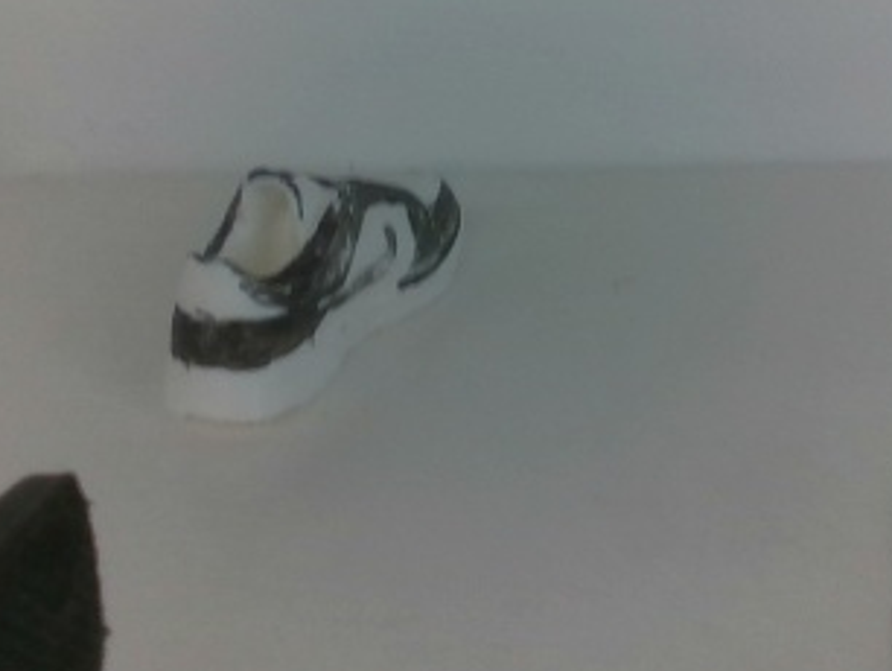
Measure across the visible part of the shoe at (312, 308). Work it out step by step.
Physical span ≈ 8.1 cm
Endpoints: (309, 398), (318, 179)
Apparent span = sqrt((318 - 309)^2 + (398 - 179)^2) = 219 px
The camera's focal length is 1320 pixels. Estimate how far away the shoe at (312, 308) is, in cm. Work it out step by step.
Distance = focal length * physical span / apparent span = 1320 * 8.1 / 219 = 48.8 cm
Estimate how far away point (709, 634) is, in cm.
37.5
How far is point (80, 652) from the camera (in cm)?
11.2
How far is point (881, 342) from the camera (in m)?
0.532
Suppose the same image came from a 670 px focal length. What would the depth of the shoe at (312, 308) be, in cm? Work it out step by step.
Distance = focal length * physical span / apparent span = 670 * 8.1 / 219 = 24.8 cm
